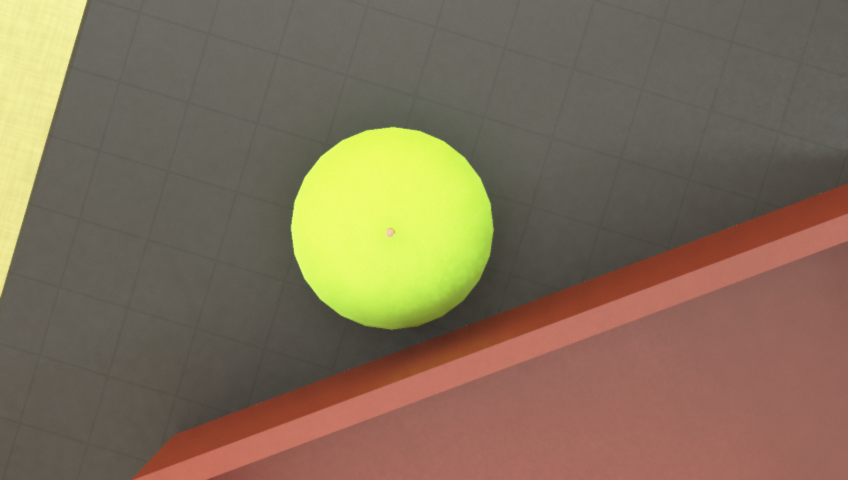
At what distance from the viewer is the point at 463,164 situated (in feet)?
1.502

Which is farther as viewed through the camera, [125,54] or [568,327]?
[125,54]

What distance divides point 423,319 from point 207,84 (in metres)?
0.108

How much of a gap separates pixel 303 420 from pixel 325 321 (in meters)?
0.078

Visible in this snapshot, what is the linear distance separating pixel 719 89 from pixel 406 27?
0.103 metres

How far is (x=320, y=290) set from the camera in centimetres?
45.7

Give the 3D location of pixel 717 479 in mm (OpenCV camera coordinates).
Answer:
(95, 78, 498)

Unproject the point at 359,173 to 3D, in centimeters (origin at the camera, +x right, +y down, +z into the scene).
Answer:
(-1.9, -1.9, 44.5)

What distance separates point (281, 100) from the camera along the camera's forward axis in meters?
0.495

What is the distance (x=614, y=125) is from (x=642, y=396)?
8.8 cm

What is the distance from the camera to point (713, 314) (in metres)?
0.495

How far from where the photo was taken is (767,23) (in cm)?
49.4

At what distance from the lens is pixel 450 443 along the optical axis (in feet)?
1.631

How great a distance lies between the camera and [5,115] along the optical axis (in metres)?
1.349

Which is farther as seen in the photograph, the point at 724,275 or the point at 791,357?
the point at 791,357

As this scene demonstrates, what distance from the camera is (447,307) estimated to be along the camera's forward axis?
1.506ft

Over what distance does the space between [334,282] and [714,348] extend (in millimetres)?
131

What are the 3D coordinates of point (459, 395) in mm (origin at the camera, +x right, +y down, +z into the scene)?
(11, 50, 497)

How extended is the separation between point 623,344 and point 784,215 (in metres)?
0.066

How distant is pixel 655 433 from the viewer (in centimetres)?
49.7
